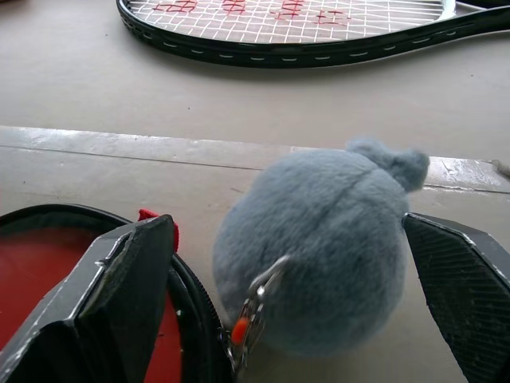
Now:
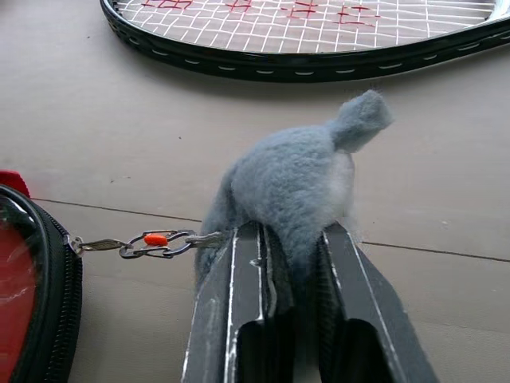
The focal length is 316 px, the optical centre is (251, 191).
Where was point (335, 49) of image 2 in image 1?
[315, 41]
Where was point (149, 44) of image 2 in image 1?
[161, 37]
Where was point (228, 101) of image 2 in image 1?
[227, 82]
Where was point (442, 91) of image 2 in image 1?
[400, 73]
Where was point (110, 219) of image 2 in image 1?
[136, 163]
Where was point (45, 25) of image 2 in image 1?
[68, 25]
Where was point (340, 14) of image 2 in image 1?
[319, 17]
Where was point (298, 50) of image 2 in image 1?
[285, 42]
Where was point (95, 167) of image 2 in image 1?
[120, 129]
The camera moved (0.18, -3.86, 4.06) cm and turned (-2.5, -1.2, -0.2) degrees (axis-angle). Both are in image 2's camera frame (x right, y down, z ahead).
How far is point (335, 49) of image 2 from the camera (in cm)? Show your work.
Match in image 1: (315, 41)
Lens distortion: small
With the camera's turn undone = (315, 41) rotated by (2.5, 1.2, 0.2) degrees = (324, 23)
Disparity in y = 23 − 49 = -26 px
Pixels from centre = 23 − 191 = -168 px
Depth = (focal length × move down − pixels from centre × move ahead) / disparity = (316 × (-3.86) − (-168) × 4.06) / (-26) = (-1219.76 − (-682.08)) / (-26) = -537.68 / (-26) = 20.7 cm
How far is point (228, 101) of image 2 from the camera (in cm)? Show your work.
Match in image 1: (227, 82)
Lens distortion: small
With the camera's turn undone = (227, 82) rotated by (2.5, 1.2, 0.2) degrees = (234, 66)
Disparity in y = 66 − 101 = -35 px
Pixels from centre = 66 − 191 = -125 px
Depth = (focal length × move down − pixels from centre × move ahead) / disparity = (316 × (-3.86) − (-125) × 4.06) / (-35) = (-1219.76 − (-507.5)) / (-35) = -712.26 / (-35) = 20.4 cm
